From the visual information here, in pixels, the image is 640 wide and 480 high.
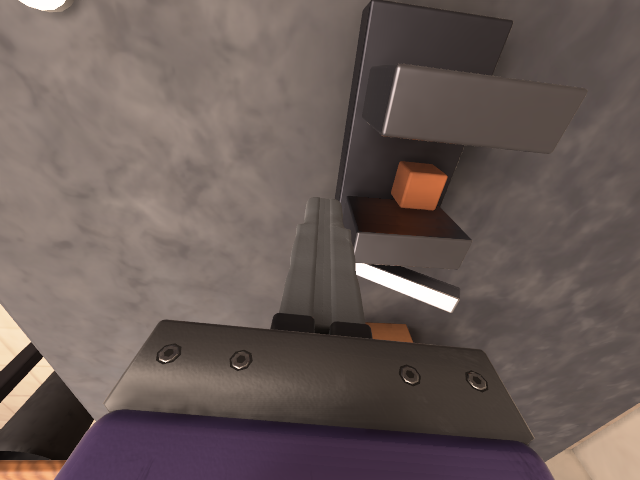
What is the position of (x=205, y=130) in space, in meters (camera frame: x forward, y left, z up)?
(0.211, 0.094, 0.090)

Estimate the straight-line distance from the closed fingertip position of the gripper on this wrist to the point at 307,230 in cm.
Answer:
4.6

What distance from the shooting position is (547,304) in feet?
1.124

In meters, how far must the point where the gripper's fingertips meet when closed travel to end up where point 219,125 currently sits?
0.120

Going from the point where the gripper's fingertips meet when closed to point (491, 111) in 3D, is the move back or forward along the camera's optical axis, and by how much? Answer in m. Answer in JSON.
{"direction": "back", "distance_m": 0.054}

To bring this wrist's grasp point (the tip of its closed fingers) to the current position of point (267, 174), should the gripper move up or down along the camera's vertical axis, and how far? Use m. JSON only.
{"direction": "up", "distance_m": 0.040}

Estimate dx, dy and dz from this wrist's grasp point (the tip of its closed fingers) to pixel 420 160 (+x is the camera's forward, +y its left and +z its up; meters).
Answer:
(0.033, -0.077, 0.043)

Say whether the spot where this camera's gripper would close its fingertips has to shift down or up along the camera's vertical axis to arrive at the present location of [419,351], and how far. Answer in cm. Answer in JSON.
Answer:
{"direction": "down", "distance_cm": 4.7}

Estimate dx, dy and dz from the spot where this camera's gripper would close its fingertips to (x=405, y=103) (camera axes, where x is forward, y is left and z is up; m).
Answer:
(-0.057, -0.035, 0.039)

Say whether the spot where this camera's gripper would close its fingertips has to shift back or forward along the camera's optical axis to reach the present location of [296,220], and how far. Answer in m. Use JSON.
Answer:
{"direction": "forward", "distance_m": 0.093}

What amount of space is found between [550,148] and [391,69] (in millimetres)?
86

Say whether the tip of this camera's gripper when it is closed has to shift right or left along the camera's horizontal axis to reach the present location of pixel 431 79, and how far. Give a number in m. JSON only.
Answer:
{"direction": "right", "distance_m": 0.044}

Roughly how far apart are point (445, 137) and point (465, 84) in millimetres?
21

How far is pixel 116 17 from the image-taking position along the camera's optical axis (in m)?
0.171

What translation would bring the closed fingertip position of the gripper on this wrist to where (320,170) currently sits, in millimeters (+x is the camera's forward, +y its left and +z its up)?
(66, 2, 43)

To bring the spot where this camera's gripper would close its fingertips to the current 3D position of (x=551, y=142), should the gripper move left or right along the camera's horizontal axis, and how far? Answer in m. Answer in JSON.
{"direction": "right", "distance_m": 0.107}

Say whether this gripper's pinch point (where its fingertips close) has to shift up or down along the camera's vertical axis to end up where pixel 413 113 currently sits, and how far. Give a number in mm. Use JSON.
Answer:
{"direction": "up", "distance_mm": 36}

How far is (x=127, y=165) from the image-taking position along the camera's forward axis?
0.225 m

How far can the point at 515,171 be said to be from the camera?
0.239m

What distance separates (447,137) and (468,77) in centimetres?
2.3
